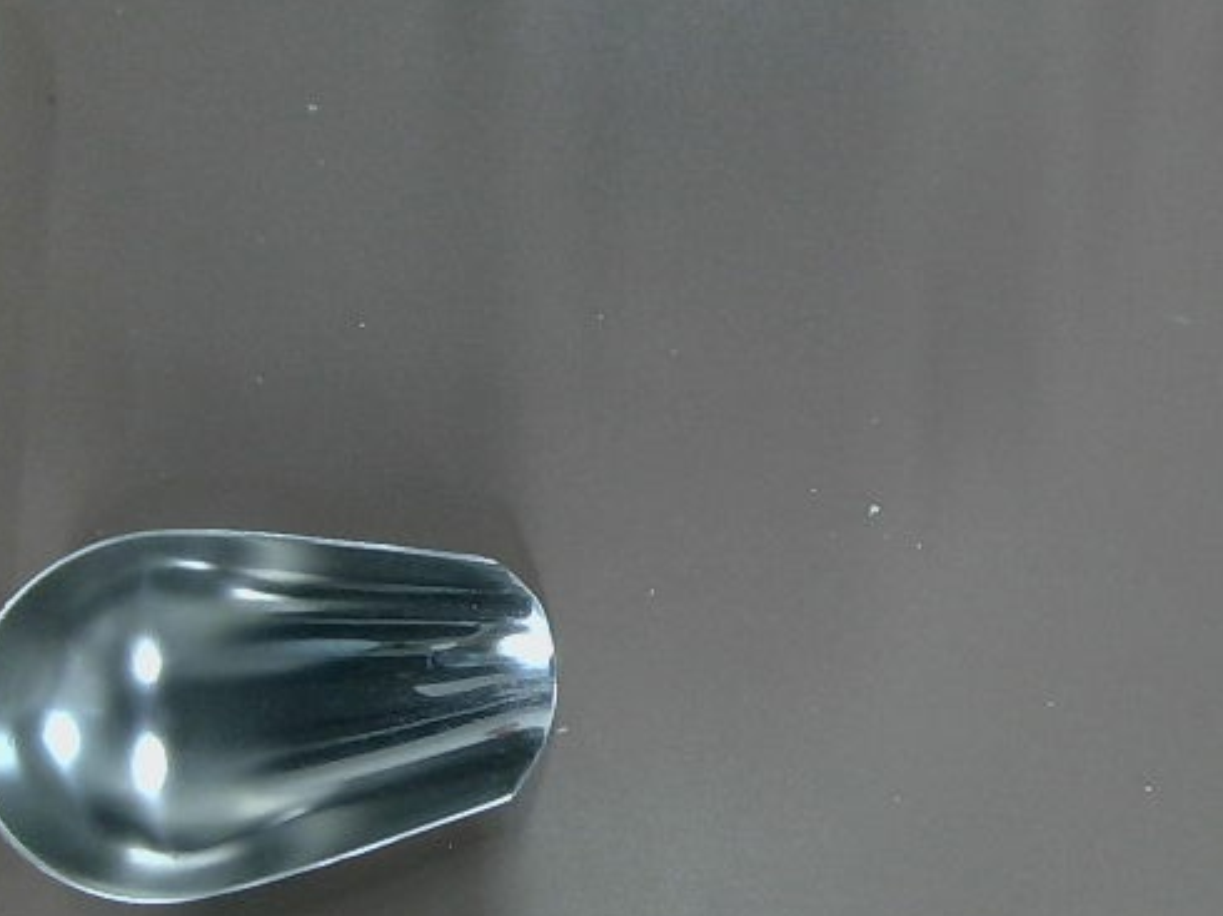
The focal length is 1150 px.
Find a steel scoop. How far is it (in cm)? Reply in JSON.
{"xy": [205, 712], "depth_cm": 31.6}
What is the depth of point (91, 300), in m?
0.335
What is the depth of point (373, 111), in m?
0.337
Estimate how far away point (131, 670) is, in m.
0.311
